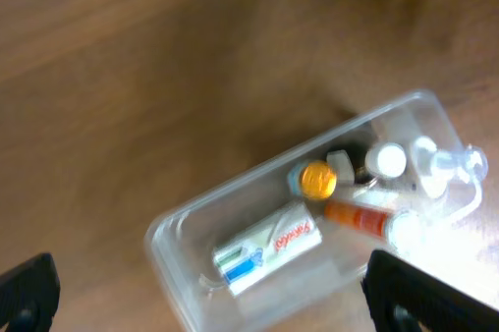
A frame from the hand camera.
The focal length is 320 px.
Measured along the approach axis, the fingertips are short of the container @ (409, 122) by 0.265 m.
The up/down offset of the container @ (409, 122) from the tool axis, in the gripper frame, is 0.050 m down.
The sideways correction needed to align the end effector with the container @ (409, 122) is 0.217 m right.
